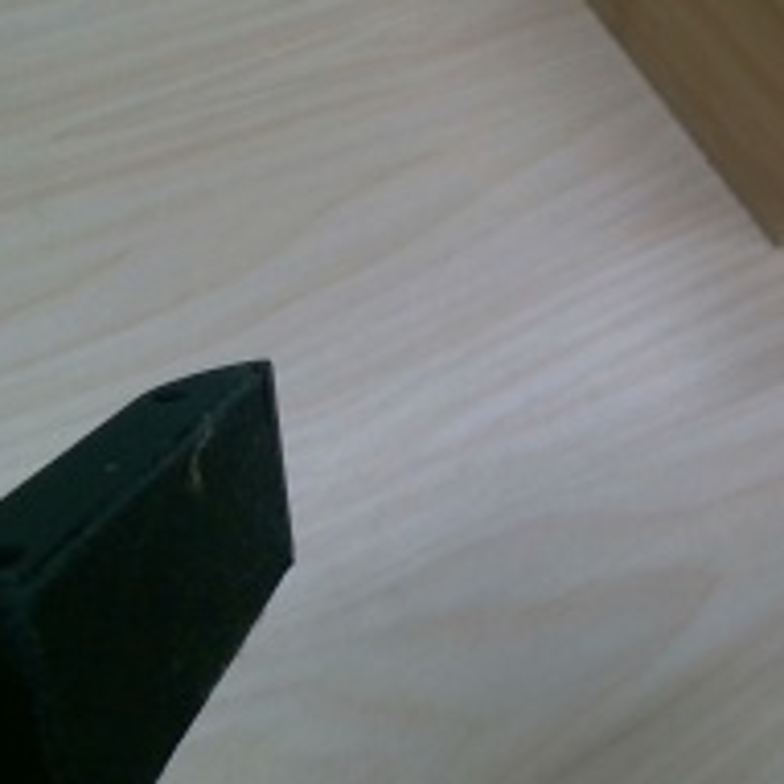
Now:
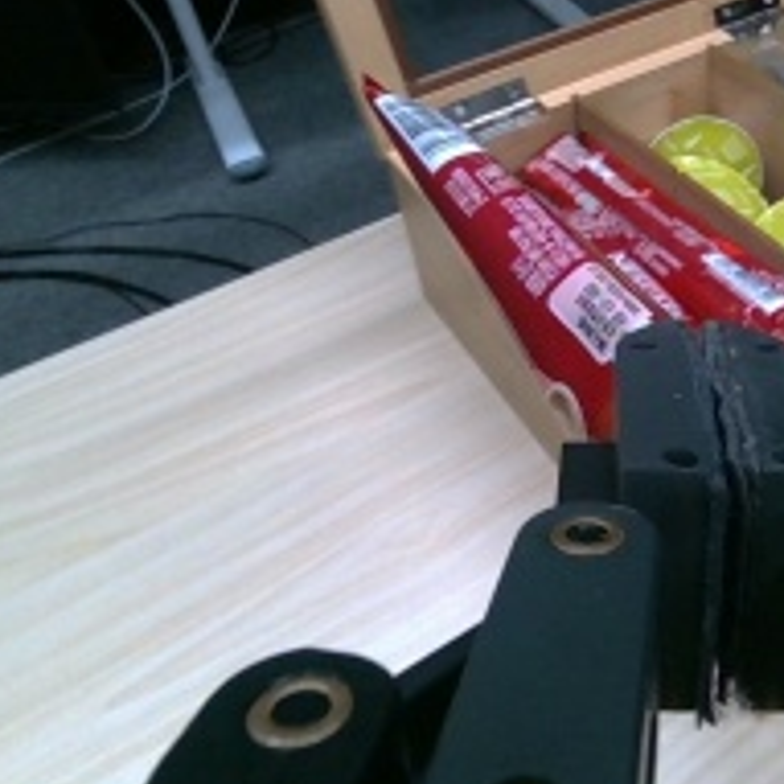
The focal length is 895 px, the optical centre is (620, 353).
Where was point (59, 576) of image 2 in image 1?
[0, 19]
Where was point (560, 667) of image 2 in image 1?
on the gripper
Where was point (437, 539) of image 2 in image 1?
[438, 45]
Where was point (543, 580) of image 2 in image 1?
on the gripper
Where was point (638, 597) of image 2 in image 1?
on the gripper
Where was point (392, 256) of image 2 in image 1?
out of view
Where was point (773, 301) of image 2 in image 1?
out of view
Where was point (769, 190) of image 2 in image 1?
out of view
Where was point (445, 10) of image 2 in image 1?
out of view
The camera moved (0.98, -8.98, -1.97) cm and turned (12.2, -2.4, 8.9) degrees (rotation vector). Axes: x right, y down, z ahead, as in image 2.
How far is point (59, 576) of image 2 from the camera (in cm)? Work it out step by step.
Same point in image 1: (0, 19)
Lens distortion: too large to triangulate
Depth by eye ≈ 30.6 cm
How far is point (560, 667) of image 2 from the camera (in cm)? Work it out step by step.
Same point in image 1: it moves with the camera, so can't triangulate
Depth by eye ≈ 5.8 cm
